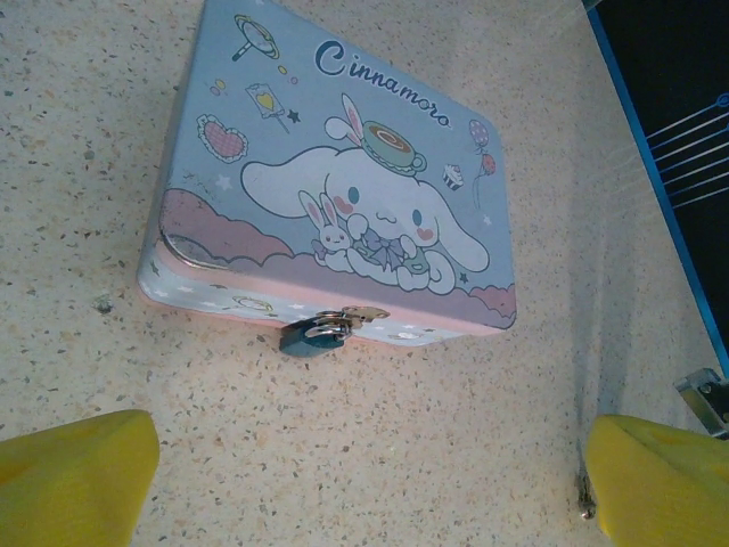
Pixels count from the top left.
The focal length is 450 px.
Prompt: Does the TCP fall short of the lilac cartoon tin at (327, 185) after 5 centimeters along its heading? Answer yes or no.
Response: yes

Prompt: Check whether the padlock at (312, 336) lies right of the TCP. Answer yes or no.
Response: no

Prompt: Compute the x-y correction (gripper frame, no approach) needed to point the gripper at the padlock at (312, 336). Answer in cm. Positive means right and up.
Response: [-2.8, -4.9]

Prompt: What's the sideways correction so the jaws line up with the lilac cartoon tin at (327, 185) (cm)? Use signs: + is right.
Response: -1.9

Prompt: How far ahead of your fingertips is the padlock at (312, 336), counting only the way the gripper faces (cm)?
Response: 10.5

